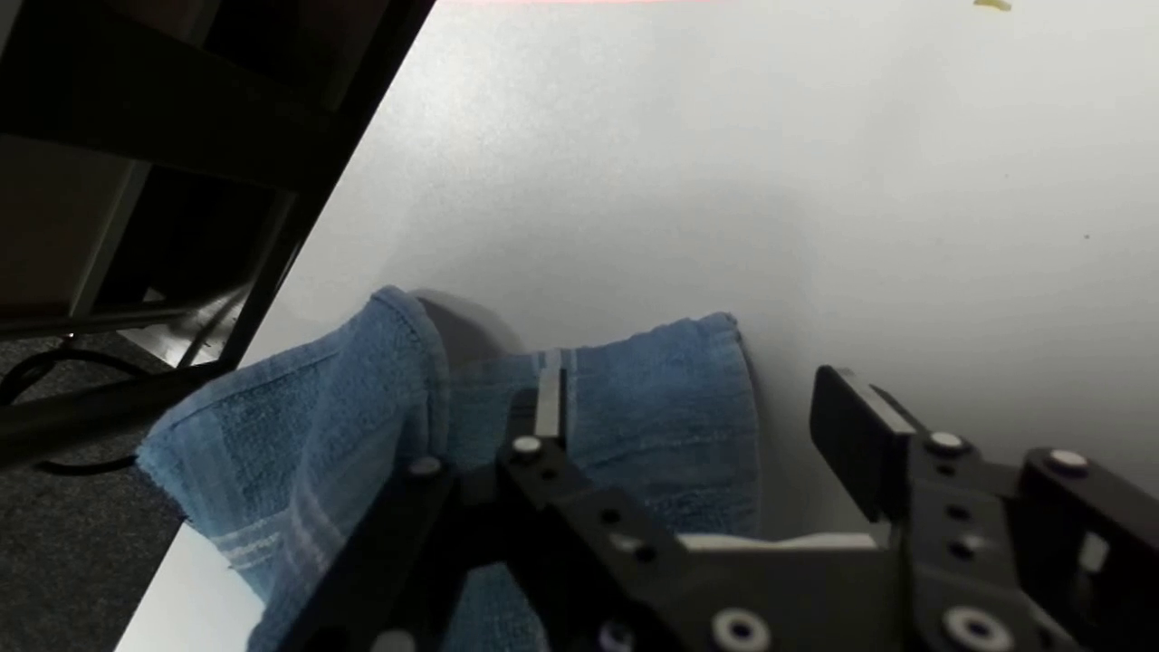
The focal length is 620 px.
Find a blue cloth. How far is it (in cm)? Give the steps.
Location: (272, 451)
Edges: (180, 505), (746, 367)
Size in pixels = √((746 - 180)² + (505 - 367)²) = 583 px
Physical size ≈ 18.9 cm
Depth = focal length × physical size / size in pixels = 620 × 18.9 / 583 = 20.1 cm
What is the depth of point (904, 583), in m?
0.08
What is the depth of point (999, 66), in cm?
18.5
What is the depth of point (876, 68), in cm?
19.0
